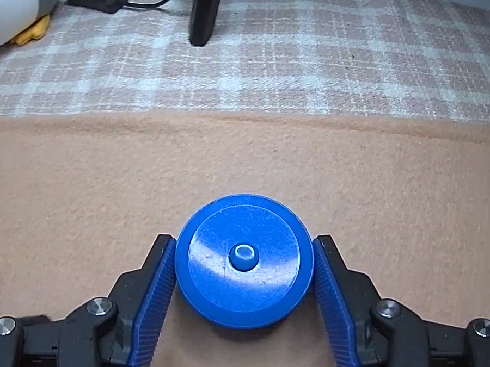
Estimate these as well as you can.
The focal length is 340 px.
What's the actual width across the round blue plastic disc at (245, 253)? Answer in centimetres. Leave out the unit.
4.6

